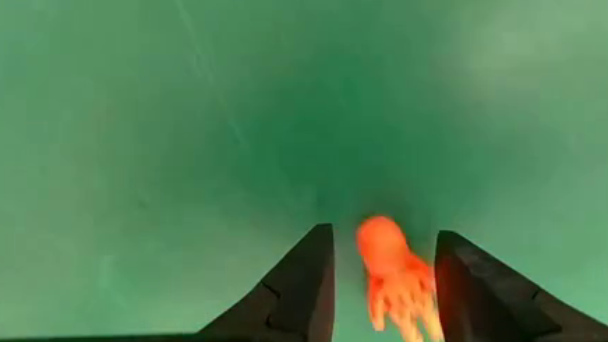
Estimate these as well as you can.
1. What's the camera depth reading for pixel (453, 218)?
4.8 inches
2. Find the depth of pixel (168, 123).
4.5 inches
3. Estimate how far pixel (25, 296) lies from pixel (170, 218) in the physical scene.
1.9 inches
